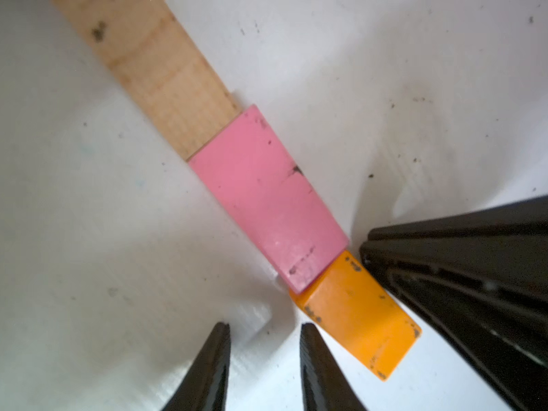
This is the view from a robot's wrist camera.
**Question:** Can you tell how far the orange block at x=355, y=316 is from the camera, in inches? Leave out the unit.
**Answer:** 3.7

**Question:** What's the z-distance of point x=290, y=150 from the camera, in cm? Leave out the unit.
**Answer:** 8.8

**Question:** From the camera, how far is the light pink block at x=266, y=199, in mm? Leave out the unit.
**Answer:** 79

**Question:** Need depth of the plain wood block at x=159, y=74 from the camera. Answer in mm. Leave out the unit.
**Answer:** 67

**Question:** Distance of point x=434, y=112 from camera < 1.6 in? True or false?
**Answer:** False

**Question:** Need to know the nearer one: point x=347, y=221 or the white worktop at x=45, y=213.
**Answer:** white worktop at x=45, y=213

